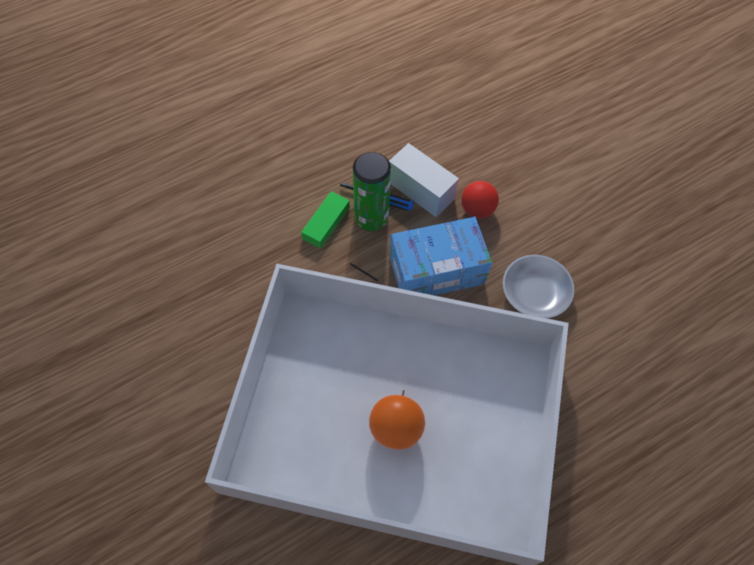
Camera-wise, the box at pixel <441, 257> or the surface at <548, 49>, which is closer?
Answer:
the box at pixel <441, 257>
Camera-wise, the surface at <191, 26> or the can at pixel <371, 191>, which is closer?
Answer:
the can at pixel <371, 191>
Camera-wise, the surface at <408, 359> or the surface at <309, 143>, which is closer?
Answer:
the surface at <408, 359>
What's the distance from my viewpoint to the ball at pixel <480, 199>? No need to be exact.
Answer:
1.02 m
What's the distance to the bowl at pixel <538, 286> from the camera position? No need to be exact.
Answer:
1.01 m
